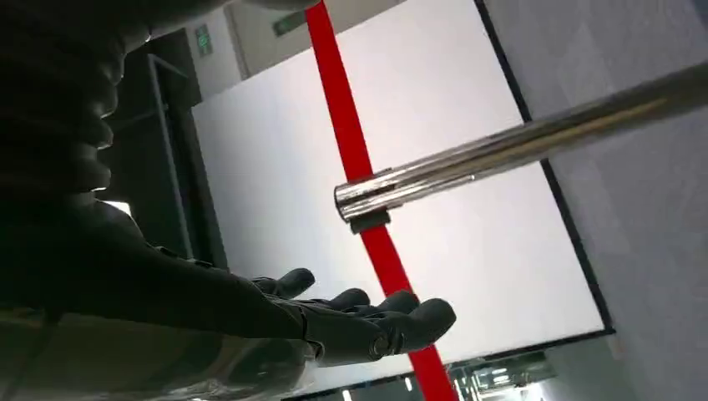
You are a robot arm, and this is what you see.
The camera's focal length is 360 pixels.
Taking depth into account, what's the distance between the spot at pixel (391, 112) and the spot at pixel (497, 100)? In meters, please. about 0.86 m
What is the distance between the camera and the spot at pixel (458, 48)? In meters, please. about 2.96 m
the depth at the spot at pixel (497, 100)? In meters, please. about 2.84 m
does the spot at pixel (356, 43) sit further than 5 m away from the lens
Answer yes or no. no
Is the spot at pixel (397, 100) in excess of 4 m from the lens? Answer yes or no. no
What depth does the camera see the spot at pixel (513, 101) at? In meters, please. about 2.80 m
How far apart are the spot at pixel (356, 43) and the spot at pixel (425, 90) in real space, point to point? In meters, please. about 0.80 m
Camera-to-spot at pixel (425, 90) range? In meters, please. about 3.05 m
